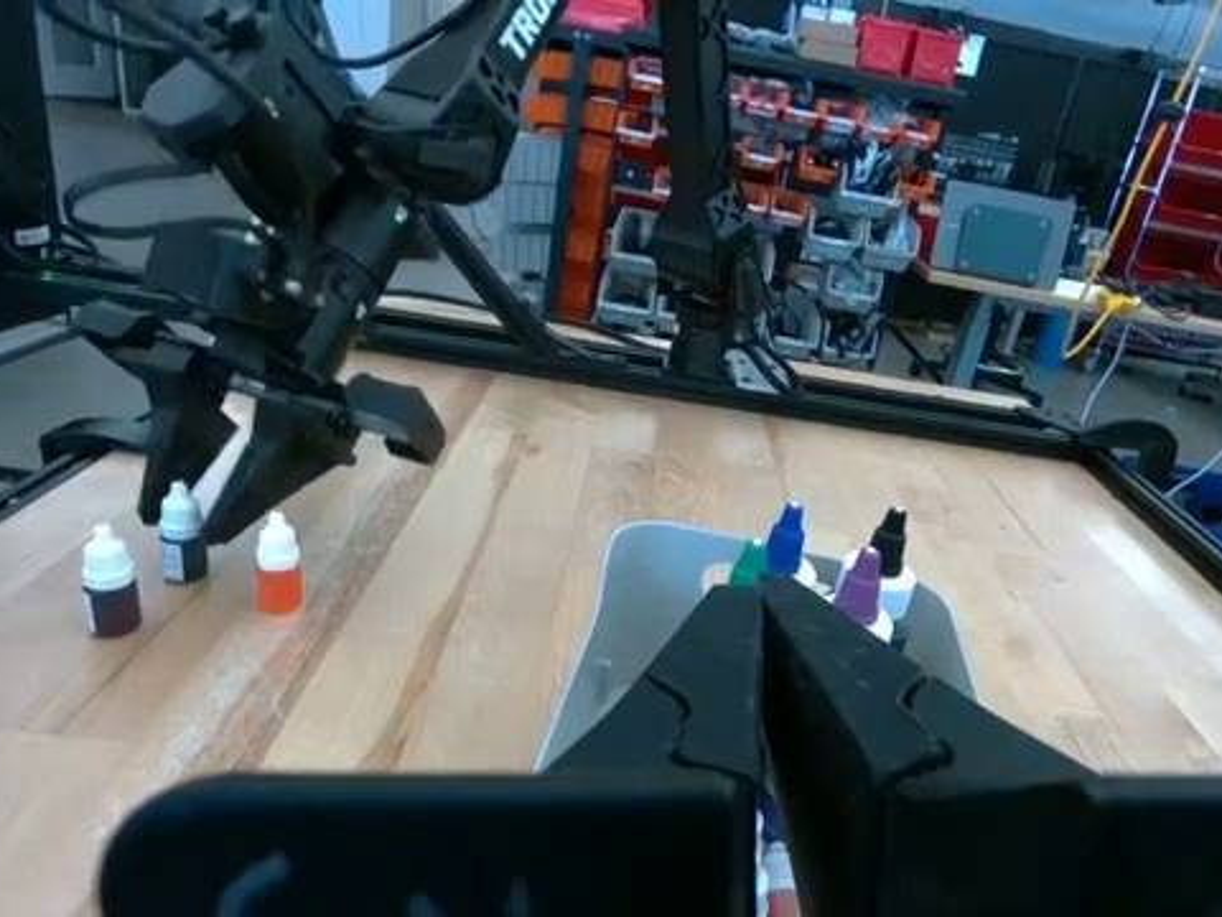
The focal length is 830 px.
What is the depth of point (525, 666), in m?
0.376
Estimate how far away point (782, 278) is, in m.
2.225
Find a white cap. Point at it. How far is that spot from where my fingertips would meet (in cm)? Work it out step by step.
Where the fingertips would meet: pixel (757, 604), depth ≈ 10.9 cm
White cap: pixel (108, 564), depth ≈ 33.4 cm
Forward = object depth - fingertip depth = 33.4 - 10.9 = 22.5 cm
Right of the fingertips ≈ -24.3 cm
Down from the fingertips ≈ 2.3 cm
Total distance = √(forward² + right² + down²) = √(22.5² + (-24.3)² + 2.3²) = 33.2 cm
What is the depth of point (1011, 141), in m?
4.150
